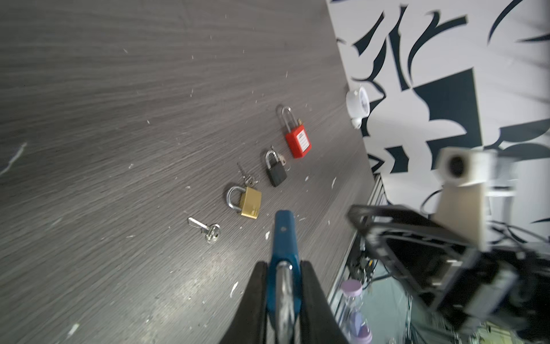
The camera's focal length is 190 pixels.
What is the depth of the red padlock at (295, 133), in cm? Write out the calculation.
Physical size ~ 9.2 cm
Endpoints: (284, 106), (304, 155)
Size in the image = sqrt((304 - 284)**2 + (155 - 106)**2) = 53 px
Distance from the camera = focal length * physical size / size in the image = 190 * 9.2 / 53 = 33.0 cm
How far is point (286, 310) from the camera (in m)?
0.063
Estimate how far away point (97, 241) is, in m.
0.150
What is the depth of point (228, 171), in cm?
24.6
